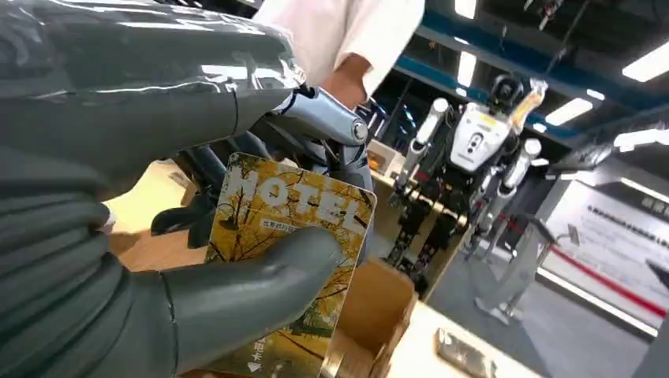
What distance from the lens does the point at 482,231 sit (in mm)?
1992

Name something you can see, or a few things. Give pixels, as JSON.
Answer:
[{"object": "card", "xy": [272, 206]}]

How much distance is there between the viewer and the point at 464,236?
84.02 inches

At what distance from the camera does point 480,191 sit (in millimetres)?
1976

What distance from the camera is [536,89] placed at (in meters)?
1.784
